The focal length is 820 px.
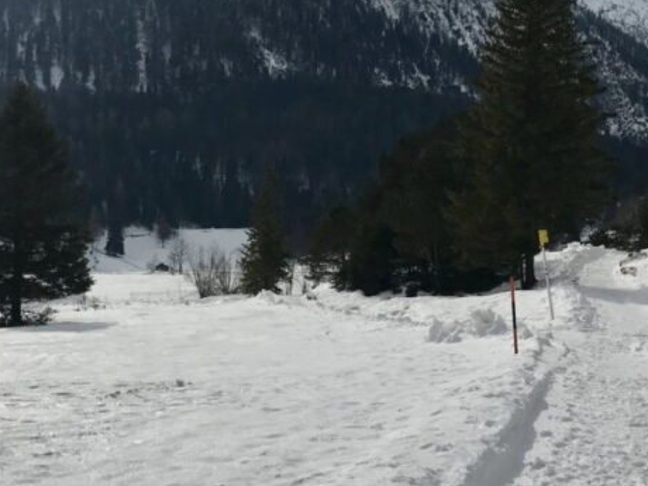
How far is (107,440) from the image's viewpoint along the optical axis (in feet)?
30.5

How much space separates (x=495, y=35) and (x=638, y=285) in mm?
11366

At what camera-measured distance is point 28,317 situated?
31740mm

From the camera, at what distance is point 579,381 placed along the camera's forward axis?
13.2 meters

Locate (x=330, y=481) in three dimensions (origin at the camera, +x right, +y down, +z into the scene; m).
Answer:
(0.05, 2.16, 7.55)

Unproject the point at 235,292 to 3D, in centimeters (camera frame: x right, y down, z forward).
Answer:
(-686, 376, 6304)

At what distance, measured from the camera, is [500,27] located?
3249 cm

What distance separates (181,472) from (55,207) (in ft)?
80.2

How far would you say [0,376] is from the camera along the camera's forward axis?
14069 mm

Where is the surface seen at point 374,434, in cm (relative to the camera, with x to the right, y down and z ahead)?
(57, 223, 967)

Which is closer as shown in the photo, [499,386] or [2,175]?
[499,386]

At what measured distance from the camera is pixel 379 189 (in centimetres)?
4952

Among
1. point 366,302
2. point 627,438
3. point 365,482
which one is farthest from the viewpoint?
point 366,302

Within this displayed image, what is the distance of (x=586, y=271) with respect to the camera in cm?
4658

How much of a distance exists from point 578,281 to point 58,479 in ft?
108

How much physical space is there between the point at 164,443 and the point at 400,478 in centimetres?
308

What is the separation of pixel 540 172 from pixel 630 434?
74.7 ft

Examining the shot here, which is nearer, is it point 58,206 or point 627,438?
point 627,438

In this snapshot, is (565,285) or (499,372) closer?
(499,372)

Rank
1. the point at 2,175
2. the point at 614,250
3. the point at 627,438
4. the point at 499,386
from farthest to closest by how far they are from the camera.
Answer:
the point at 614,250, the point at 2,175, the point at 499,386, the point at 627,438

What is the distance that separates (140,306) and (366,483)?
121 ft

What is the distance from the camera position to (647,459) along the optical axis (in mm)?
8520

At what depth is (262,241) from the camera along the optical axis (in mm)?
60310
